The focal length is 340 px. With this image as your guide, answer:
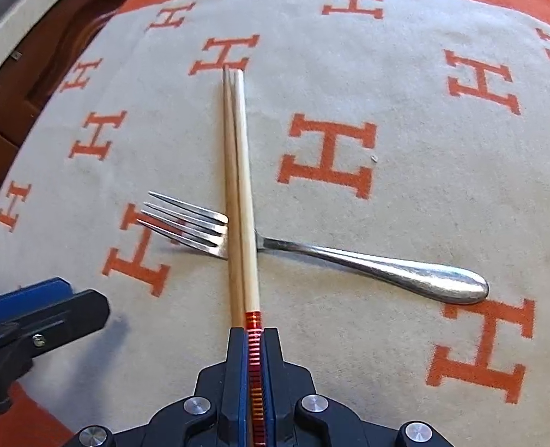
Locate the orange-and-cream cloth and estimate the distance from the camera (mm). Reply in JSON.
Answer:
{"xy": [399, 64], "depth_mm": 180}

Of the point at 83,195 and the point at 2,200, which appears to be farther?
the point at 2,200

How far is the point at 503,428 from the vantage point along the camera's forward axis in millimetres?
96

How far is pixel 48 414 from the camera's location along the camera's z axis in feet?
0.478

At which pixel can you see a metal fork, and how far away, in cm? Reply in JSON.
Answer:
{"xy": [372, 259], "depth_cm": 13.9}

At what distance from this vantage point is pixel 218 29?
0.787ft

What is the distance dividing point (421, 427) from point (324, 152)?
13.3cm

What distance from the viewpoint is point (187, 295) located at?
15.5cm

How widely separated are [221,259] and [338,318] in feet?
0.202

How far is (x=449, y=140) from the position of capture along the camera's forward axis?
0.501 feet

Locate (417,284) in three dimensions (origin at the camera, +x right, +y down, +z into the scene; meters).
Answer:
(0.060, 0.024, 0.130)

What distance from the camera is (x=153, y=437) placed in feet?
0.201

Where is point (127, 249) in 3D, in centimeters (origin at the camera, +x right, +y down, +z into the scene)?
(-8.2, 1.3, 17.5)

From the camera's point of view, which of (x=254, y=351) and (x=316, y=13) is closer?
(x=254, y=351)

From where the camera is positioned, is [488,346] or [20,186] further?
[20,186]

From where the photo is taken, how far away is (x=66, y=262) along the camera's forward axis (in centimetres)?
18.5

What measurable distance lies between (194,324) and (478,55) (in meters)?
0.236

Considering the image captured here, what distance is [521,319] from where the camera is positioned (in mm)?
112

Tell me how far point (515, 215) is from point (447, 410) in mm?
94
